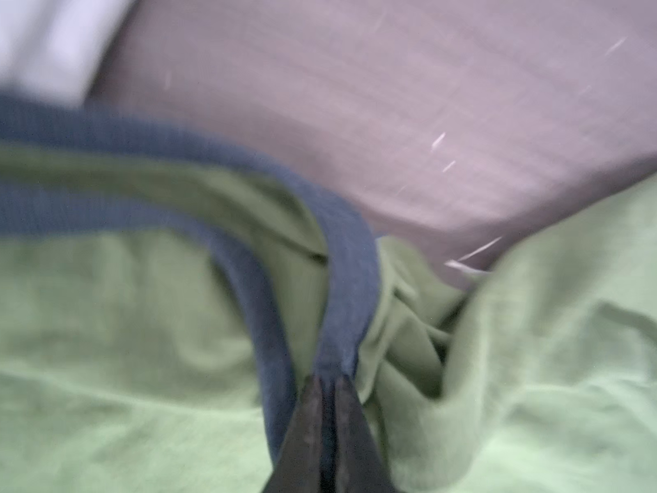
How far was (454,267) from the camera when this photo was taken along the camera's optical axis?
14.0cm

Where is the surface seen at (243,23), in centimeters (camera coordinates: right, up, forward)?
(-3.4, 8.3, 10.6)

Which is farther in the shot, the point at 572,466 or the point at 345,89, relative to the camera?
the point at 572,466

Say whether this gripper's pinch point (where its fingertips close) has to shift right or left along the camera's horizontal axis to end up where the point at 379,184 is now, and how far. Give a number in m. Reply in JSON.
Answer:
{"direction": "right", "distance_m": 0.027}

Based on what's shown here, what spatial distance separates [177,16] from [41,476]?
166 millimetres

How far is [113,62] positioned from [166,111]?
0.022 metres

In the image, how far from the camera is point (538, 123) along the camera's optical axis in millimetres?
142

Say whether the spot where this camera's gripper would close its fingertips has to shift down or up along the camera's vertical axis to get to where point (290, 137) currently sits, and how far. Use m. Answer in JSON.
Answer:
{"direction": "up", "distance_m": 0.092}

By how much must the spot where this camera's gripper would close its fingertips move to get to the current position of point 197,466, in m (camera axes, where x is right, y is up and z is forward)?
(-0.052, -0.038, 0.022)

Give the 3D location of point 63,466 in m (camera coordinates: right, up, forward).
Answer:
(-0.098, -0.076, 0.101)

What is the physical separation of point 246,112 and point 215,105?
12 millimetres

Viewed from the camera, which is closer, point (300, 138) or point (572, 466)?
point (300, 138)

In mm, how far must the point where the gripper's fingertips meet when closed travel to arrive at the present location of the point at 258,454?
57

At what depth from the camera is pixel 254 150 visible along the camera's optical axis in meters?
0.112

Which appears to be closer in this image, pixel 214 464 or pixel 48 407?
pixel 48 407

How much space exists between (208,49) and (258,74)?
2.0 centimetres

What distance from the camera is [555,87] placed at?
14.2 centimetres

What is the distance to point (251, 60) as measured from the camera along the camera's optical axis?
0.109 m

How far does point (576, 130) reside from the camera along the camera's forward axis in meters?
0.147

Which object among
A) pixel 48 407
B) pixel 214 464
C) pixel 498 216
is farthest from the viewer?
pixel 498 216

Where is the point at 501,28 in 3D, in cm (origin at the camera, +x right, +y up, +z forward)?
(8.2, 9.7, 13.1)

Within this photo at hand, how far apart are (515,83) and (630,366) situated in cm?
14.2

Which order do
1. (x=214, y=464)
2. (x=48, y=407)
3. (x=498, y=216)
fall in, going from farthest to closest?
(x=498, y=216) → (x=214, y=464) → (x=48, y=407)

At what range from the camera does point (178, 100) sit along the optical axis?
0.105 metres

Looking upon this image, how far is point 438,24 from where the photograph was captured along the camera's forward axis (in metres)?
0.124

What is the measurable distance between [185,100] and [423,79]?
4.06 inches

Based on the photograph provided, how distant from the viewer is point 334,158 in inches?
4.79
